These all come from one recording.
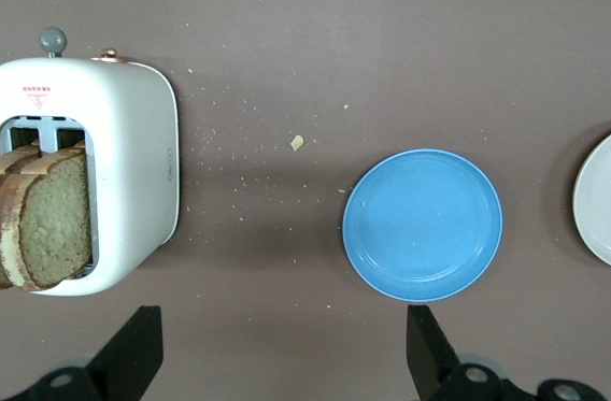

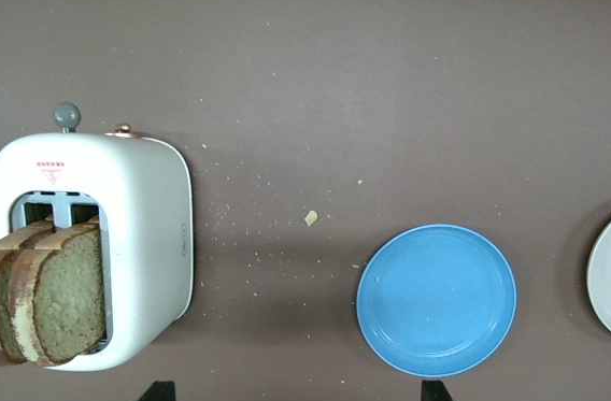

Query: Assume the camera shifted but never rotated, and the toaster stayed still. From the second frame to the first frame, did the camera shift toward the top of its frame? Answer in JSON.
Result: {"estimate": "no"}
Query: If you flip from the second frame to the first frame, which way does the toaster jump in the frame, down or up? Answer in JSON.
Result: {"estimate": "up"}
